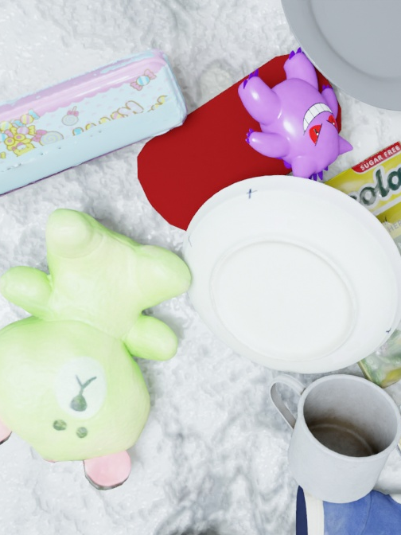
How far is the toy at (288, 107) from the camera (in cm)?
55.5
